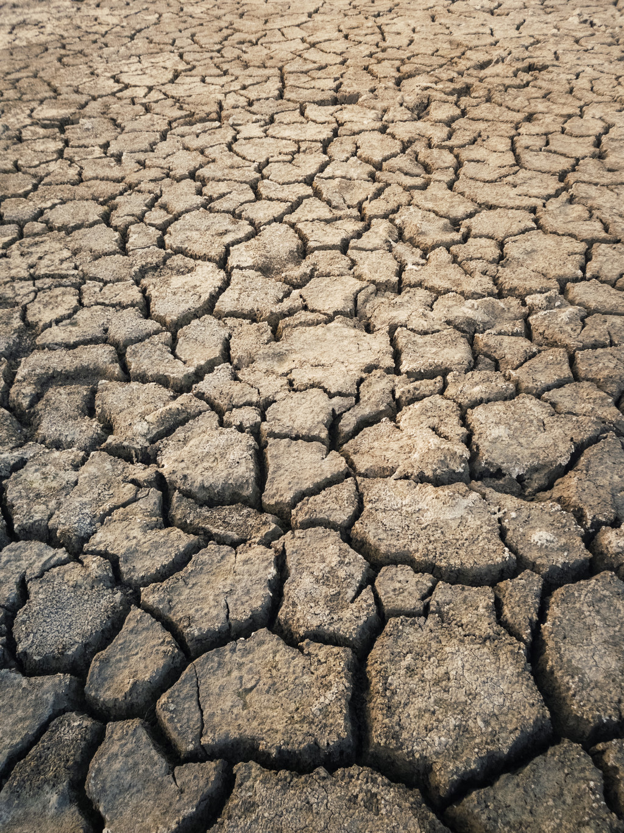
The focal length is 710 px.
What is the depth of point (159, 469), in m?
1.054
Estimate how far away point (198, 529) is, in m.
0.975
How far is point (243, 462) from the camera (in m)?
1.049
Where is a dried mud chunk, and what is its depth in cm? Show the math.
Position in the image: (443, 681)
Edge pixels: (440, 798), (462, 588)
Span in the image = sqrt((462 - 440)^2 + (798 - 588)^2) = 211 px
Actual span: about 23.0 cm
Depth = focal length * actual span / span in the image = 710 * 23.0 / 211 = 77.4 cm
